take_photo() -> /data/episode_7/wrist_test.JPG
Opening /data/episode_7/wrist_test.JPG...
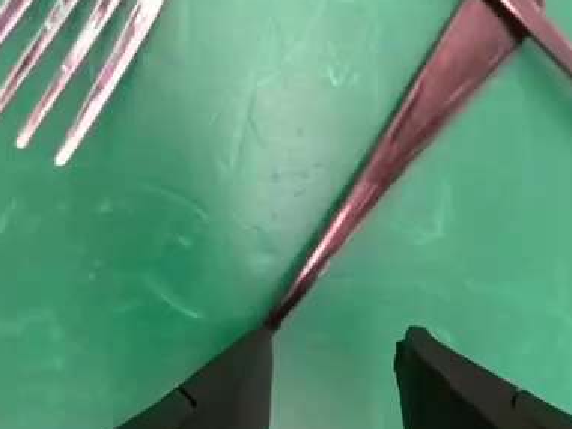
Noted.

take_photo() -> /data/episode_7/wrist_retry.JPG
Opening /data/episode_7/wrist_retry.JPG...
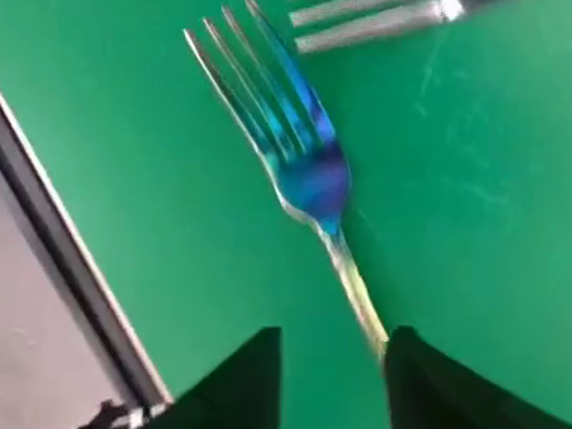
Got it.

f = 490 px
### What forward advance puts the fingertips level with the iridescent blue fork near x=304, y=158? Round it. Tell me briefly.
6 centimetres along the approach axis.

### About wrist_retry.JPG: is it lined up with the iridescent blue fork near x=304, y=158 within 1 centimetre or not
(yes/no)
no

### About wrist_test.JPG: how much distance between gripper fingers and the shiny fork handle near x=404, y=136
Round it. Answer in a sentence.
I'd put it at 5 centimetres.

